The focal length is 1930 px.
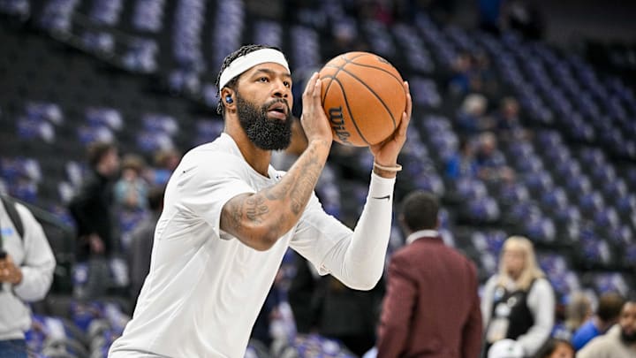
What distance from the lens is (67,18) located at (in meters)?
29.6

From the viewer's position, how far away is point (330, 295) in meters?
14.7

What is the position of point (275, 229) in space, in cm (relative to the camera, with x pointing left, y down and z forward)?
(12, 14, 546)

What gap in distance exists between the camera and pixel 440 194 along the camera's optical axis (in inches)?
1083

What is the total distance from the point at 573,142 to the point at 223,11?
7359mm

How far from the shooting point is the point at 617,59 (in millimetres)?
46125

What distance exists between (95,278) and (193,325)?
34.5 feet

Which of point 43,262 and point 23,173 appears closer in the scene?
point 43,262

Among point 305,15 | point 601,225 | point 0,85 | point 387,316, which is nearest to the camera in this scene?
point 387,316

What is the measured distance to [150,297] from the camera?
599 centimetres

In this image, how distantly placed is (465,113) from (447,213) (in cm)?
800

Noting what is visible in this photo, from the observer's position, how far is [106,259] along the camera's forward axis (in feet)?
55.6

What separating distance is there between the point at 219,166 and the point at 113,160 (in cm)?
1058

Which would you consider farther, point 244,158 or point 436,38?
point 436,38

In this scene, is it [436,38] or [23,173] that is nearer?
[23,173]

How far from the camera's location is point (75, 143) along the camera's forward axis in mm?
22422

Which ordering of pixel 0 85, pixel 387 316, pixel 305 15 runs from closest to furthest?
1. pixel 387 316
2. pixel 0 85
3. pixel 305 15

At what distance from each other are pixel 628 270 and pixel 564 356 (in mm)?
16708

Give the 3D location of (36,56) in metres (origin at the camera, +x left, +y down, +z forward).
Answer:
(3.92, -1.71, 26.89)

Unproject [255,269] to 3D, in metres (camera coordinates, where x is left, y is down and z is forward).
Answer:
(0.20, 0.29, 6.12)

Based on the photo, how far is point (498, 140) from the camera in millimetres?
33594

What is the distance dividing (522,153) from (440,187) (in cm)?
549

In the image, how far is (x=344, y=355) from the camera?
1405 centimetres
